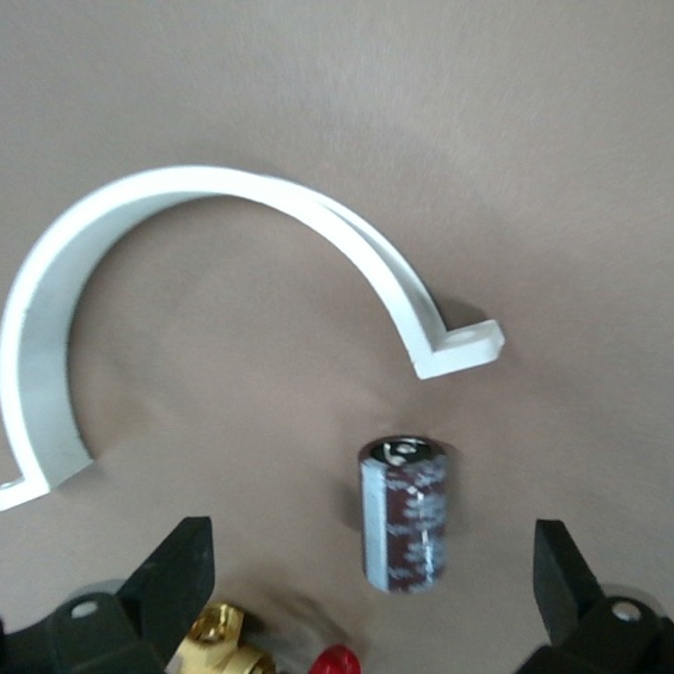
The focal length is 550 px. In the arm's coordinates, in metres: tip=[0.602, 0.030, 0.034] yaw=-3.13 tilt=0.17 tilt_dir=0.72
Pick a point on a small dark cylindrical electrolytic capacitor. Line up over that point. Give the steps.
Small dark cylindrical electrolytic capacitor: pixel (405, 514)
Where the gripper would land: (382, 522)
Error right in the image ≈ 0.008 m
Error up in the image ≈ 0.002 m
Image right, in the arm's axes = (cos(yaw), sin(yaw)) = (cos(-3.13), sin(-3.13)) = (-1.000, -0.012)
Image up, in the arm's axes = (-sin(yaw), cos(yaw)) = (0.012, -1.000)
Move = error right · image right + error up · image up = 0.008 · (-1.000, -0.012) + 0.002 · (0.012, -1.000) = (-0.008, -0.002) m
Goal = tip + move = (0.602, 0.030) + (-0.008, -0.002) = (0.594, 0.028) m
Distance to move = √((-0.008)² + (-0.002)²) = 0.008 m
Already lined up (within 0.02 m)? 0.008 < 0.02, so yes
